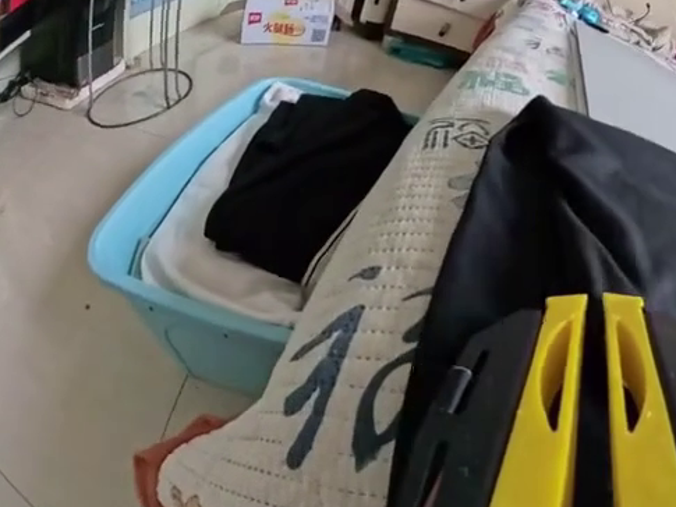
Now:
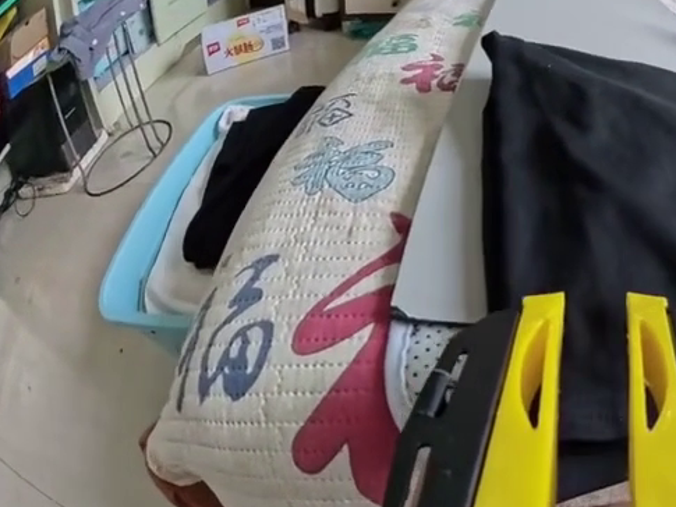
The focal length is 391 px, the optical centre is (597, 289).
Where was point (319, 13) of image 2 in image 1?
[364, 19]
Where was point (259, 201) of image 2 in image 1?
[404, 207]
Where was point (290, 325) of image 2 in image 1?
hidden
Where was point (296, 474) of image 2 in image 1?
out of view
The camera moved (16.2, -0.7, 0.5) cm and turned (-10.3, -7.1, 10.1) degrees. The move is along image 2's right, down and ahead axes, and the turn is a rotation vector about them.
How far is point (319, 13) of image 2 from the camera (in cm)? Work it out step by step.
Match in image 1: (364, 19)
Lens distortion: too large to triangulate
Depth by eye ≈ 134.3 cm
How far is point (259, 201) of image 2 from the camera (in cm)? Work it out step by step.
Match in image 1: (404, 207)
Lens distortion: too large to triangulate
Depth by eye ≈ 24.3 cm
